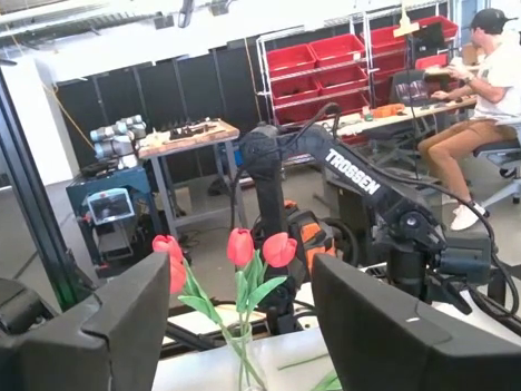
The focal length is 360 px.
the leaf seen at (261, 291) height off gripper centerline, wrist view (inches; use signs: + is up) = -9
the leaf seen at (261, 291) offset left or right (inches; count right as positive) = 2
the leaf seen at (261, 291) camera depth (inches) = 20
the pink tulip seen at (242, 248) distance to camera (inches) = 18
